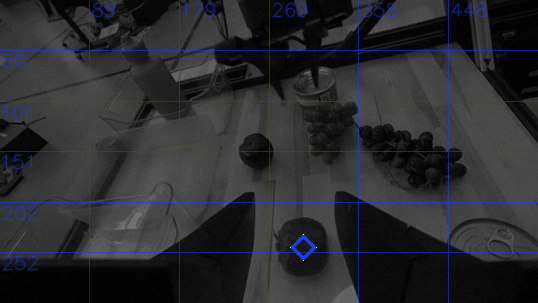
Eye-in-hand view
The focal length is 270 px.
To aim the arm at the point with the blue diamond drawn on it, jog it 26 millimetres right and 146 millimetres down.
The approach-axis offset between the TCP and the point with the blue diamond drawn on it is 154 millimetres.
